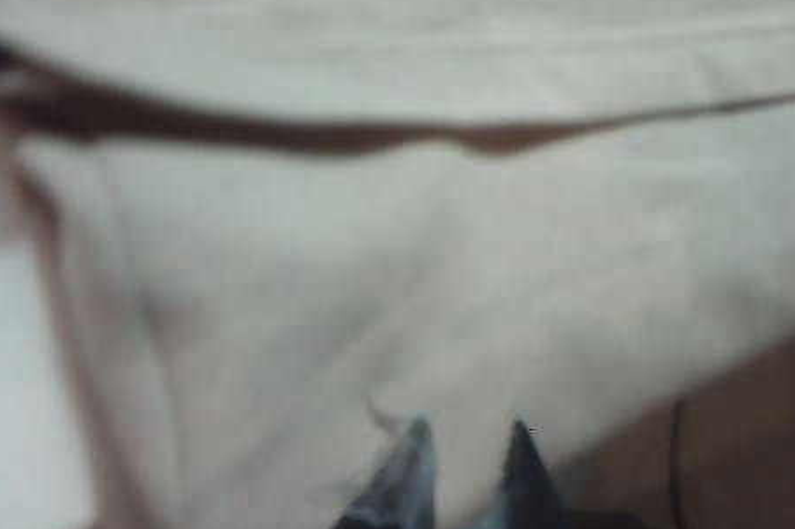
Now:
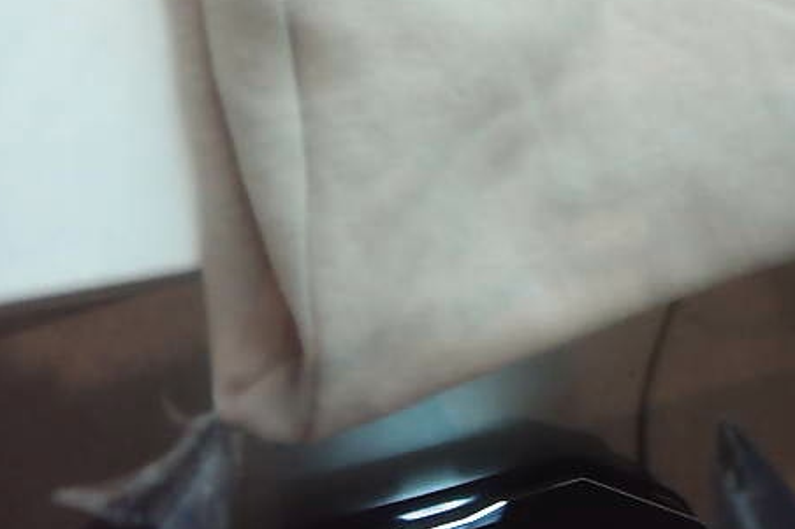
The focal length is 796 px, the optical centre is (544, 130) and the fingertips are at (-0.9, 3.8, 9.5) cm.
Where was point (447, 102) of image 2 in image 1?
[308, 333]
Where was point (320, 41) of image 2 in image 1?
[174, 310]
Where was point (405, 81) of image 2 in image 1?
[263, 326]
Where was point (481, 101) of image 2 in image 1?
[343, 322]
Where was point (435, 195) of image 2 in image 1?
[307, 423]
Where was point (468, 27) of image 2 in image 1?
[322, 257]
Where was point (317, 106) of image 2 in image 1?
[178, 371]
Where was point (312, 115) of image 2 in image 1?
[174, 380]
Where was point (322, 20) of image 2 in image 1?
[173, 290]
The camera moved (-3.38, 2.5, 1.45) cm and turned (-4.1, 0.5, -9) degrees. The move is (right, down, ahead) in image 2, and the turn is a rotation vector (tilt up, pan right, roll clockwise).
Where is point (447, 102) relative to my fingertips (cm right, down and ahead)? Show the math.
Same point in image 1: (308, 333)
Lens distortion: small
Without the rotation = (308, 333) rotated by (4.1, -0.5, 9) degrees = (280, 235)
Shift in x = 280 - 447 = -167 px
Pixels from centre = 280 - 544 = -264 px
Depth = (focal length · move right - pixels from centre · move ahead) / shift = (796 · (-3.38) - (-264) · 1.45) / (-167) = (-2690.48 - (-382.8)) / (-167) = -2307.68 / (-167) = 13.8 cm
Right of the camera = (x - centre x) · depth / focal length = (447 - 544) · 13.8 / 796 = -1.7 cm
Down from the camera = (y - centre y) · depth / focal length = (102 - 130) · 13.8 / 796 = -0.5 cm
Offset = (right, down, depth) - fingertips = (-1.7, -0.5, 13.8) - (-0.9, 3.8, 9.5) = (-0.8, -4.3, 4.3) cm
Between the fingers? no
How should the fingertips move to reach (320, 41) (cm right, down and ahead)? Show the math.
Same point in image 1: (174, 310)
Lens distortion: small
Without the rotation = (174, 310) rotated by (4.1, -0.5, 9) degrees = (151, 192)
Shift in x = 151 - 320 = -169 px
Pixels from centre = 151 - 544 = -393 px
Depth = (focal length · move right - pixels from centre · move ahead) / shift = (796 · (-3.38) - (-393) · 1.45) / (-169) = (-2690.48 - (-569.85)) / (-169) = -2120.63 / (-169) = 12.5 cm
Right of the camera = (x - centre x) · depth / focal length = (320 - 544) · 12.5 / 796 = -3.5 cm
Down from the camera = (y - centre y) · depth / focal length = (41 - 130) · 12.5 / 796 = -1.4 cm
Offset = (right, down, depth) - fingertips = (-3.5, -1.4, 12.5) - (-0.9, 3.8, 9.5) = (-2.6, -5.2, 3.0) cm
Between the fingers? no
